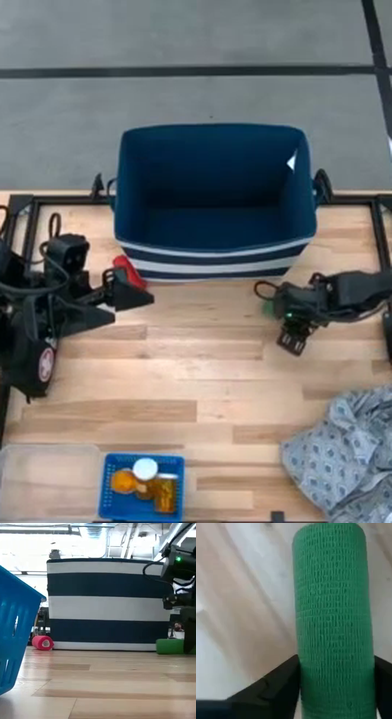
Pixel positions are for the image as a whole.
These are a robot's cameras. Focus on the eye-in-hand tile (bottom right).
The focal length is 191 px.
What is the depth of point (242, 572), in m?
0.115
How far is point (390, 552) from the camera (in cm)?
12.1
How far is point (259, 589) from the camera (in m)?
0.117
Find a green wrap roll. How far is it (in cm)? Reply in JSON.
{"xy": [334, 628], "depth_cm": 8.2}
